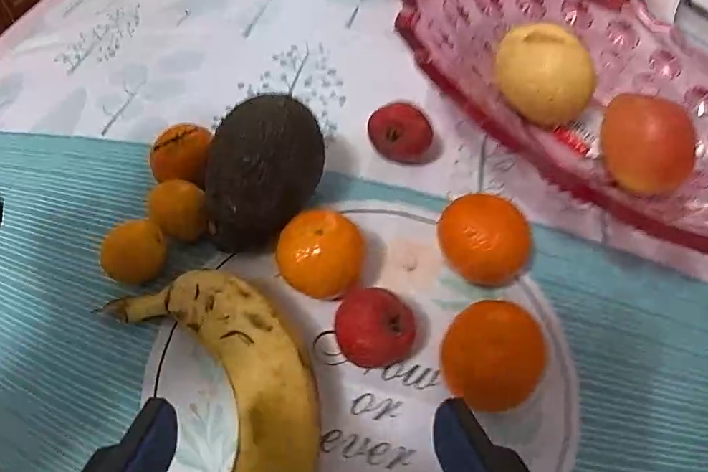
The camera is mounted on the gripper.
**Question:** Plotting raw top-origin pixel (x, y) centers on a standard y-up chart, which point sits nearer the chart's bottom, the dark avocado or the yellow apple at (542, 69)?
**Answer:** The yellow apple

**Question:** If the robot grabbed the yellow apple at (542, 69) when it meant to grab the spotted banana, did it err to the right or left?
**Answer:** Right

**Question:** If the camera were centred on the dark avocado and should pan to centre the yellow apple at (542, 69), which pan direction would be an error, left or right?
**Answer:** Left

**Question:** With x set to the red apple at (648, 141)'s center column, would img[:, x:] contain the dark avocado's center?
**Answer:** No

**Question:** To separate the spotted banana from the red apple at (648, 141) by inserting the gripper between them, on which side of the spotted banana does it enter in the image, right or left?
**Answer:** Right

